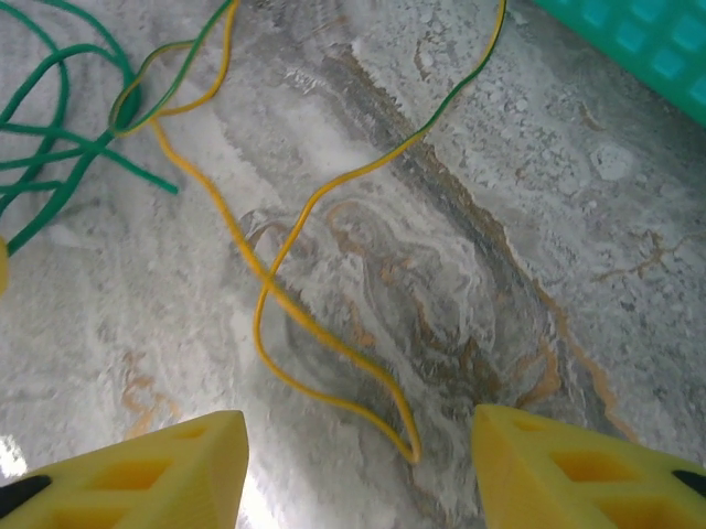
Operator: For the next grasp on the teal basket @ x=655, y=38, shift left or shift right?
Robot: right
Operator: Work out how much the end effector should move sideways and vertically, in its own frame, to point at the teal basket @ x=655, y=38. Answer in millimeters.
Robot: right 66, up 77
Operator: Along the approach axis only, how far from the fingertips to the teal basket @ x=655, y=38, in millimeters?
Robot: 38
